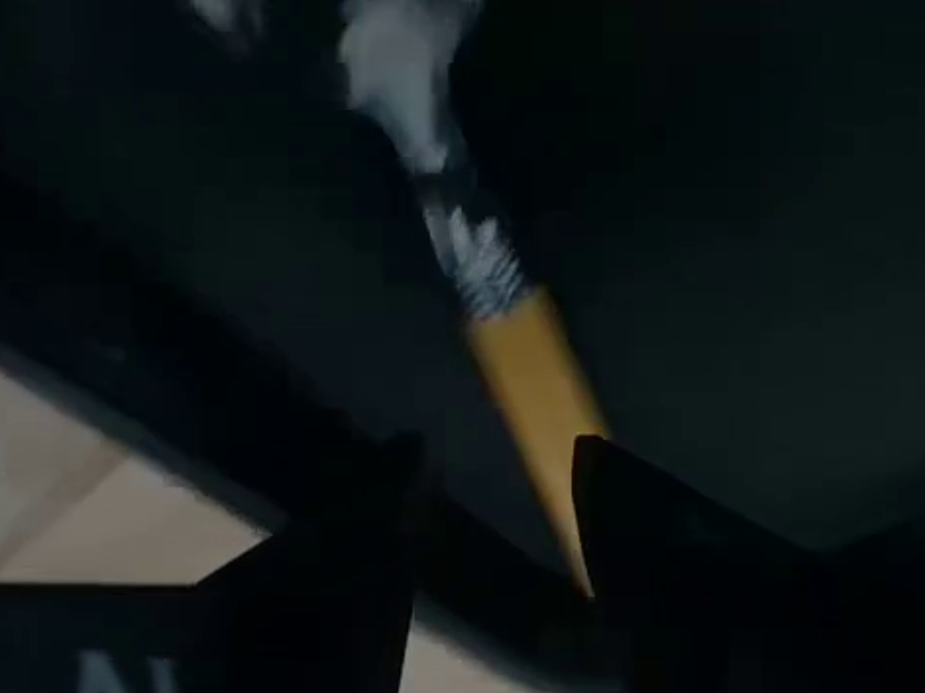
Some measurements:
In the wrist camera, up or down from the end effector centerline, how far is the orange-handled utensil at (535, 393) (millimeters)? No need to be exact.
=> Up by 8 mm
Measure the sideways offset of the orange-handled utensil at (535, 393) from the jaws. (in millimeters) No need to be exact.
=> Right by 6 mm
